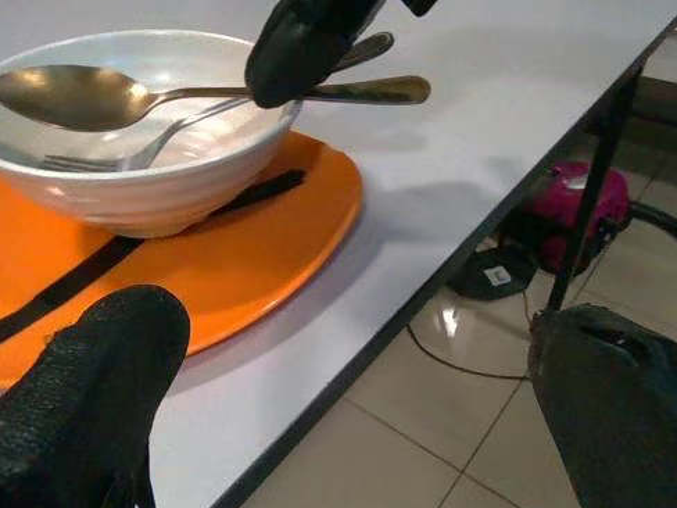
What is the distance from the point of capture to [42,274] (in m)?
0.258

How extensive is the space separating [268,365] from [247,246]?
0.069m

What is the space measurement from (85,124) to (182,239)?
79 millimetres

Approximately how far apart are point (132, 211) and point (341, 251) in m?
0.100

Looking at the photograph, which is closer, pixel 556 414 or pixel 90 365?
pixel 90 365

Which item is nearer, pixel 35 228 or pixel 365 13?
pixel 365 13

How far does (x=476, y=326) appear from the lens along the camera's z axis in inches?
42.37

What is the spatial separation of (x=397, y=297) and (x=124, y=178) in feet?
0.408

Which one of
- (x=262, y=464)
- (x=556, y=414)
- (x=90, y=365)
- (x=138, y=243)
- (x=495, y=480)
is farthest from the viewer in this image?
(x=495, y=480)

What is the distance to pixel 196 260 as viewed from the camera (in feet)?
0.871

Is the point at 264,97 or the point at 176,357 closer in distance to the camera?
the point at 176,357

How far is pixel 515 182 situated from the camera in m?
0.316

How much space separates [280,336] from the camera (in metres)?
0.237

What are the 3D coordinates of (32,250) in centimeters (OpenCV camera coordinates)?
(-15.0, -0.2, 26.9)

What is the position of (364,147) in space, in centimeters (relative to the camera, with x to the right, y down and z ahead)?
(1.5, -6.4, 34.5)

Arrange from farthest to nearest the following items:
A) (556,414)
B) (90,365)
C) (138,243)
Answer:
(138,243), (556,414), (90,365)

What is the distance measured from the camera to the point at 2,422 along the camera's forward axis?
0.189 ft

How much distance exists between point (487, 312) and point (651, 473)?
106.6cm

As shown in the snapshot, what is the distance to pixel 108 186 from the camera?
209 millimetres

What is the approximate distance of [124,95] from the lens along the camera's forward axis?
29.9 centimetres

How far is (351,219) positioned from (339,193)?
0.022 m

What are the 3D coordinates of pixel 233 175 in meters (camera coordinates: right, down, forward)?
(-0.045, -0.033, 0.240)

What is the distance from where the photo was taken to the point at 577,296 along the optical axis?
1154 mm
